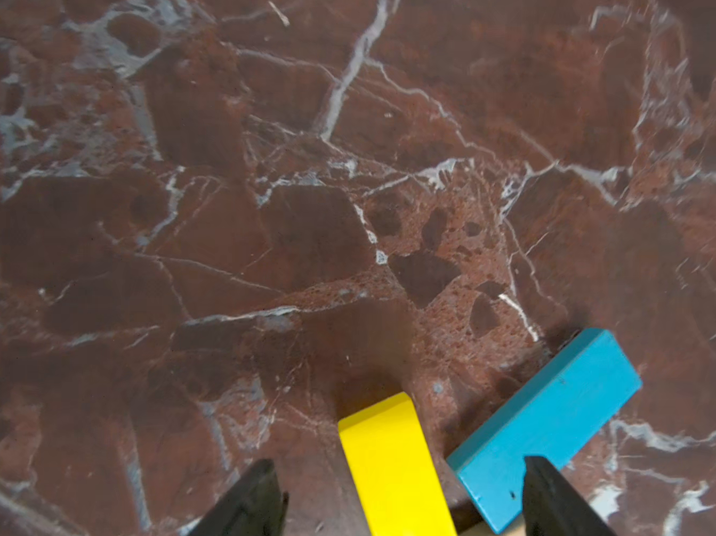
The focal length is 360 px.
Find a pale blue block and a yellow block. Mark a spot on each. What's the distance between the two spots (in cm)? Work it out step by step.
Pale blue block: pixel (571, 398), depth ≈ 15.4 cm
Yellow block: pixel (379, 433), depth ≈ 13.7 cm
Difference in the image plane ≈ 8.2 cm
Depth difference = 15.4 − 13.7 = 1.7 cm
Straight-line distance = √(difference in the image plane² + depth difference²) = √(8.2² + 1.7²) = 8.4 cm
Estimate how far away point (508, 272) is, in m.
0.170
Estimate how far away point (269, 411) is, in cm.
14.3
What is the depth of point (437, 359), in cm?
15.9
